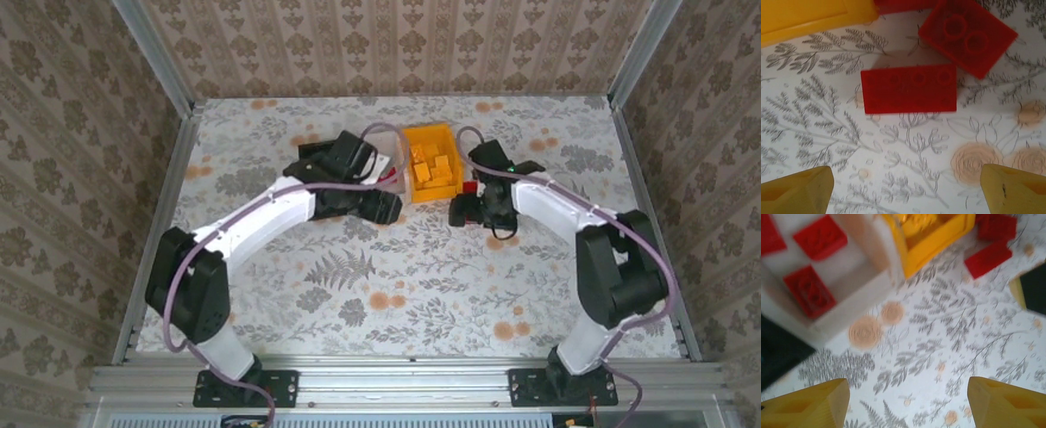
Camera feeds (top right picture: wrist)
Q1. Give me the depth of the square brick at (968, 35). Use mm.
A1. roughly 101 millimetres

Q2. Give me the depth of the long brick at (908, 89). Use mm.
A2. roughly 115 millimetres

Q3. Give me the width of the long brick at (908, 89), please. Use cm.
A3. roughly 3.1 centimetres

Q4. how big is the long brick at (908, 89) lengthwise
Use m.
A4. roughly 0.063 metres

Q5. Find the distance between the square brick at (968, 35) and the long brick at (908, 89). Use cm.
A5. roughly 4.8 centimetres

